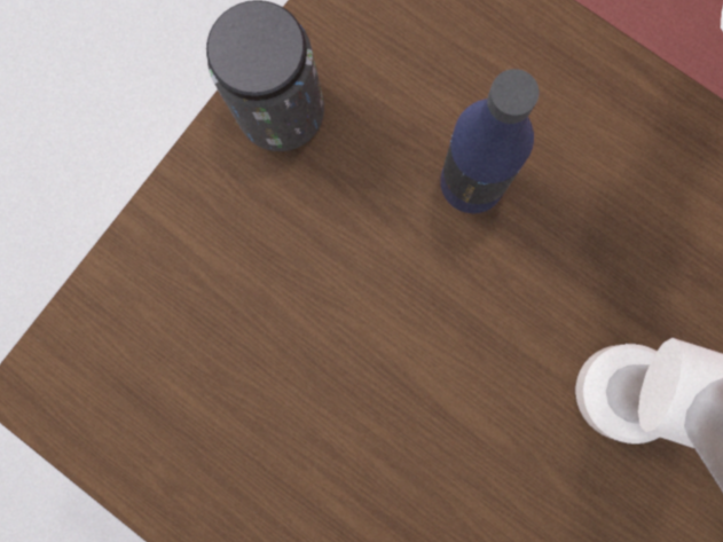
further back: the spot at pixel (290,143) or the jar at (266,73): the spot at pixel (290,143)
distance the jar at (266,73) to the spot at pixel (114,132): 1033 mm
lens-to-spot at pixel (114,132) distance: 1507 mm
camera range to the bottle at (490,143): 531 mm
depth reading for the spot at pixel (603,371): 644 mm
depth at the spot at pixel (452,164): 603 mm
